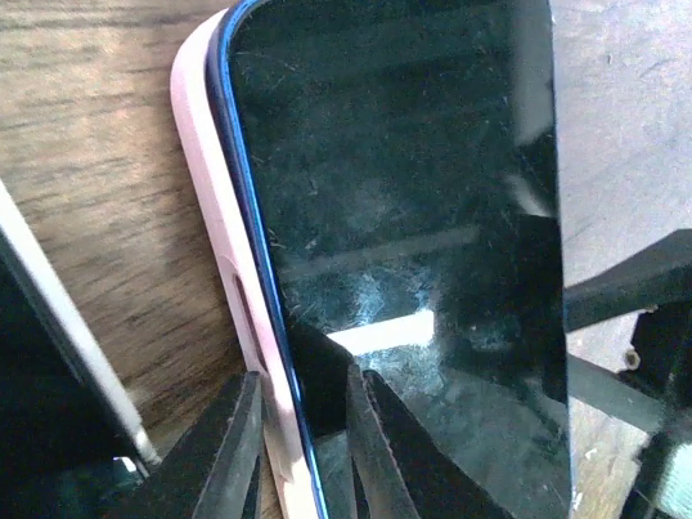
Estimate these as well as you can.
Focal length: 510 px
Q: tool tip to the blue phone @ column 382, row 104, distance please
Measure in inches. Return JSON.
A: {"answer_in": 2.2}
Q: From where the fingers are now, what move reaches the pink phone case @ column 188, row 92? Give all three directions. Measure in inches. Return JSON. Use signs: + is right and up and forward.
A: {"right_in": -0.7, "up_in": 2.2, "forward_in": 0.3}
